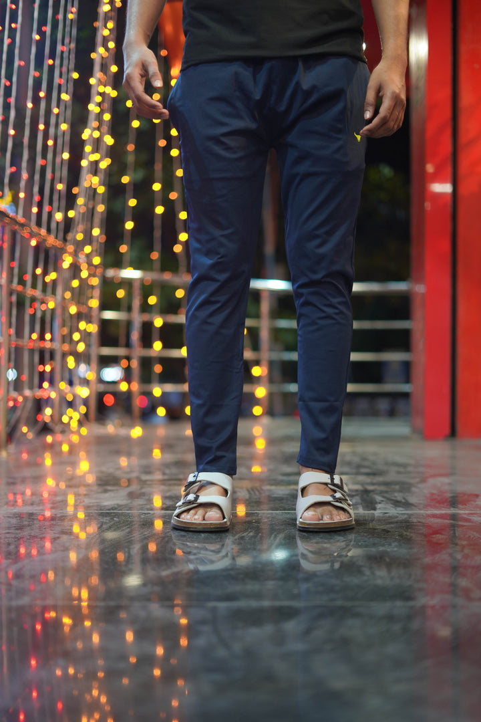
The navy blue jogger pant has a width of 1.2 feet.
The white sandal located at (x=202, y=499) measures 0.4 feet across.
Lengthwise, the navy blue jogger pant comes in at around 2.9 feet.
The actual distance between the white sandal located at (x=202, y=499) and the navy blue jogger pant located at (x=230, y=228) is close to 1.9 feet.
